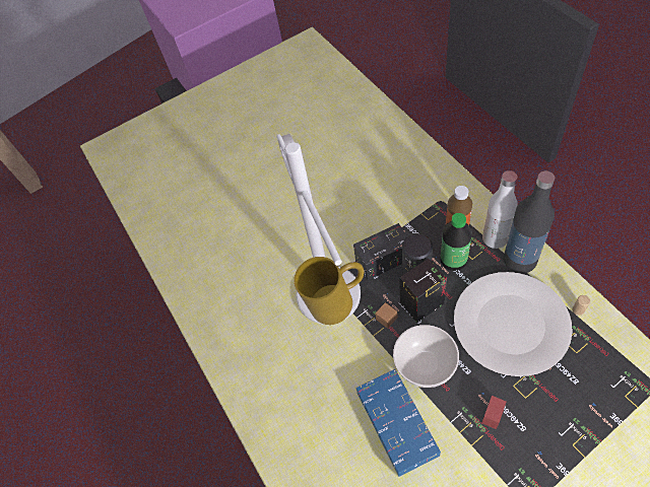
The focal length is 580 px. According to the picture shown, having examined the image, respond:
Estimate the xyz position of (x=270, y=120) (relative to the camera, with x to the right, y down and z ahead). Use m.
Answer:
(-0.157, -0.357, 1.682)

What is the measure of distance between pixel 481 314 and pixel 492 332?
0.154 feet

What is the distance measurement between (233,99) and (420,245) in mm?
816

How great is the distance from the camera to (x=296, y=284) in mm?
908

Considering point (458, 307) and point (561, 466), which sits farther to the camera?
point (458, 307)

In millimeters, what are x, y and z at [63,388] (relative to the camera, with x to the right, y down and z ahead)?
(-925, 512, 2056)

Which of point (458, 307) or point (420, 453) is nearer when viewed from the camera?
point (420, 453)

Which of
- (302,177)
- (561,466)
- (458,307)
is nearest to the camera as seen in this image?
(302,177)

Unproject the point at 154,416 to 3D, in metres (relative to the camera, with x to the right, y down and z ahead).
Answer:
(-0.574, 0.584, 1.960)

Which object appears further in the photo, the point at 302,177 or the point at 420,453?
the point at 420,453

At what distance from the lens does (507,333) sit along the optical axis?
124.7cm

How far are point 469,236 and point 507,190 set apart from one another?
126 mm

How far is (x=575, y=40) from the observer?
1.868 metres

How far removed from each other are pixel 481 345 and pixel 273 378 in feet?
1.483

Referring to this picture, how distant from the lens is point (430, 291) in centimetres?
120.1

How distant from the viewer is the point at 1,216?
2.526 meters

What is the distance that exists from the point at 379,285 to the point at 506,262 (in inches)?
11.60

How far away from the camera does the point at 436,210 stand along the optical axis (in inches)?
56.84

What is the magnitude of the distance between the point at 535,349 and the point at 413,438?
0.327 metres

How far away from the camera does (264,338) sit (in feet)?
4.309

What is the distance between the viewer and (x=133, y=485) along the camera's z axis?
6.056 feet

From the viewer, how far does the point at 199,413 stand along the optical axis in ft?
6.387

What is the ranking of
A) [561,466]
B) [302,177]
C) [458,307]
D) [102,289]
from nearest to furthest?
[302,177] < [561,466] < [458,307] < [102,289]
